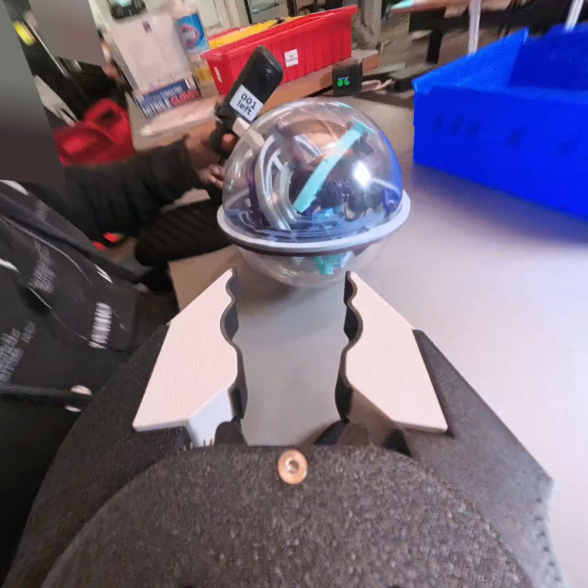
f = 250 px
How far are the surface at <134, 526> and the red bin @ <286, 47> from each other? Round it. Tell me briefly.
About 95 cm, straight-line.
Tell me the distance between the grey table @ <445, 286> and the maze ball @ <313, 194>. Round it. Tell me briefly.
They're about 16 cm apart.
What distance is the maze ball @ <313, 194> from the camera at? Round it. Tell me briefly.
16 cm, roughly.
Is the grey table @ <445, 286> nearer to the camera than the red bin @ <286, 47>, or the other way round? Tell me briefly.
Going with the grey table.
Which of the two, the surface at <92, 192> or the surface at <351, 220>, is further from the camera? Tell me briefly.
It would be the surface at <92, 192>.
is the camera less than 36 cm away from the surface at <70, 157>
nope
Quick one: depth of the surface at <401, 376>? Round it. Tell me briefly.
It's about 7 cm away.
